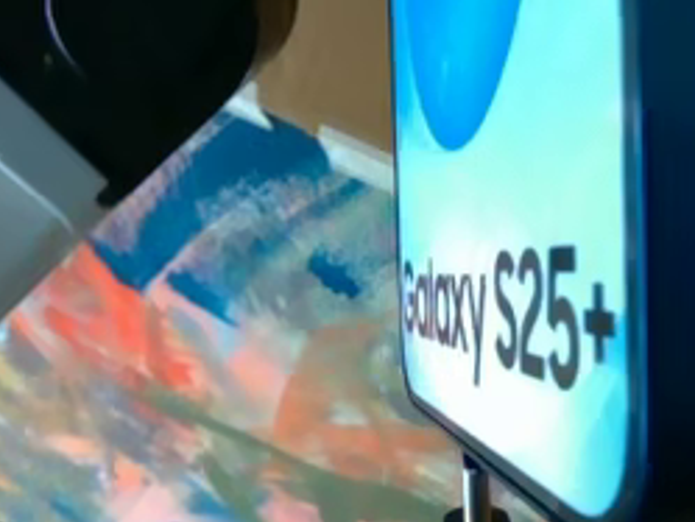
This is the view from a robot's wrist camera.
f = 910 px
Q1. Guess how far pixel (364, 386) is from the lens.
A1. Its depth is about 1029 millimetres.

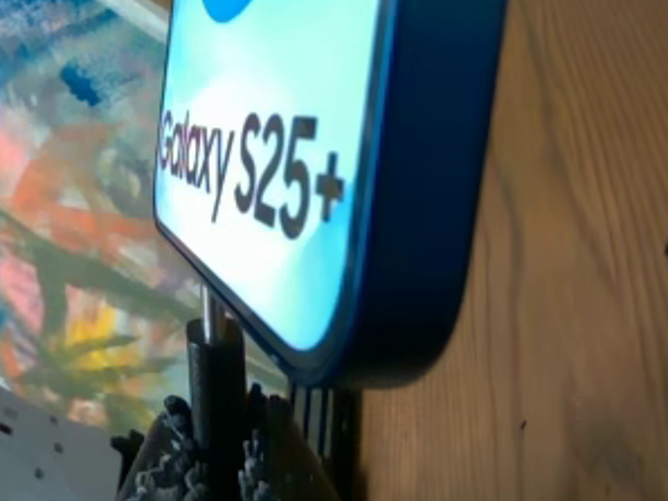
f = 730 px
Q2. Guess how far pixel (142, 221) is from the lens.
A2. Its depth is about 1028 millimetres.

